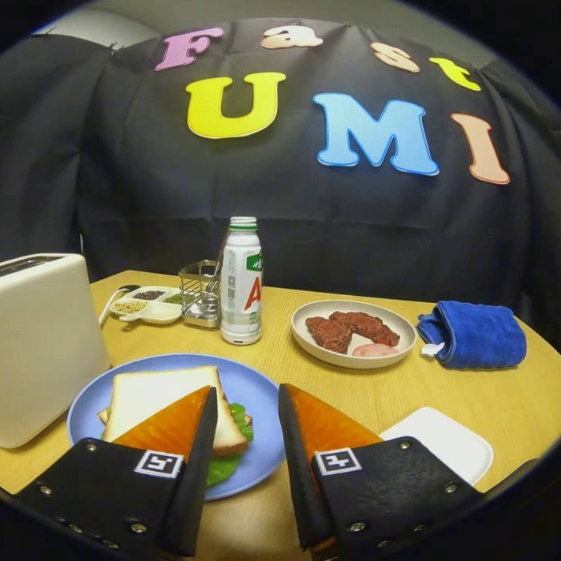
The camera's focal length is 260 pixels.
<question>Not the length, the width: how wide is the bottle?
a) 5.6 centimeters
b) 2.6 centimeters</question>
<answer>a</answer>
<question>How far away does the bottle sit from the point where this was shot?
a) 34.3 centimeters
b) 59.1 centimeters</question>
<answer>a</answer>
